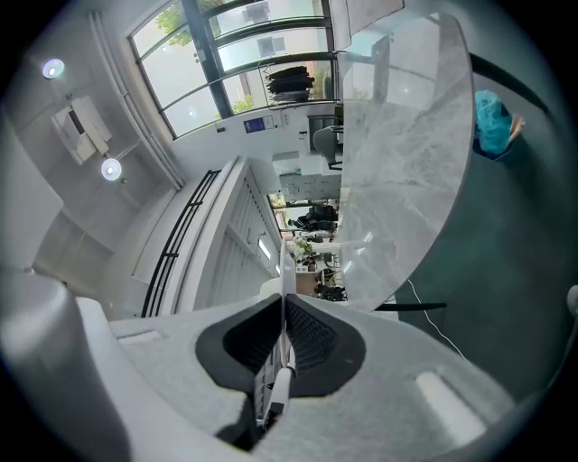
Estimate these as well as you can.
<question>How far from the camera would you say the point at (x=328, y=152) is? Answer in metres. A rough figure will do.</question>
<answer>1.6 metres.</answer>
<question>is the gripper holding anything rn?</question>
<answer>The black fingers look closed together, but I can't clearly tell if anything thin is between them.</answer>
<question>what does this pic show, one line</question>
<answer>A sideways wide-angle view from a gripper beside a marble-look table in a room with large windows.</answer>
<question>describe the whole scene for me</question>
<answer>A sideways fisheye view of a bright indoor room, with a gripper with black fingers in the foreground. A glossy marble-look tabletop is on the right, above a grey-green floor with a bin lined with a blue bag. Windows, ceiling lights and a cluttered area with chairs are visible in the background.</answer>
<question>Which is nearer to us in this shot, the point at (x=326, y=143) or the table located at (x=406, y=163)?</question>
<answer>The table located at (x=406, y=163).</answer>
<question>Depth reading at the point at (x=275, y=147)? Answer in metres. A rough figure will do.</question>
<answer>3.1 metres.</answer>
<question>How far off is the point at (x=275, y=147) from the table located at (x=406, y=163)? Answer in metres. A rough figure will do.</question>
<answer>3.5 metres.</answer>
